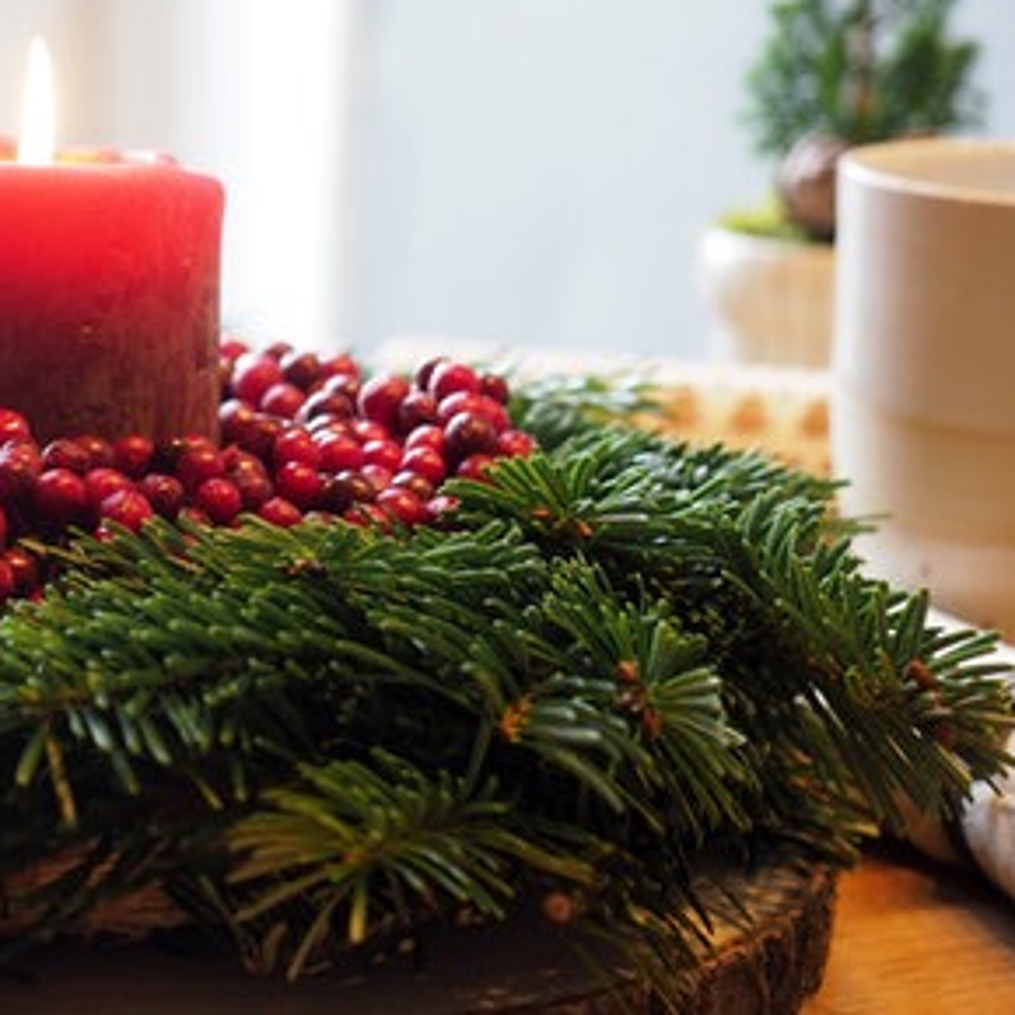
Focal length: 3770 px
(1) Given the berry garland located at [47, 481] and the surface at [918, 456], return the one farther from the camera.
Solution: surface at [918, 456]
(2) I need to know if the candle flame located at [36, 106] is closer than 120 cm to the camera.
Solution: Yes
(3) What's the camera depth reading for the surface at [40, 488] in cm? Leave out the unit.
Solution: 64.1
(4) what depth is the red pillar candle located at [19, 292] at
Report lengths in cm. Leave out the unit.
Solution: 67.4
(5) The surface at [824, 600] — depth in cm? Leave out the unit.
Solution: 61.4
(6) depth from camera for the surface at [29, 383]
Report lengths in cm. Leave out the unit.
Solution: 67.9
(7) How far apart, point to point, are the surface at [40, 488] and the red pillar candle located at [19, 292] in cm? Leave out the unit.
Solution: 4.9
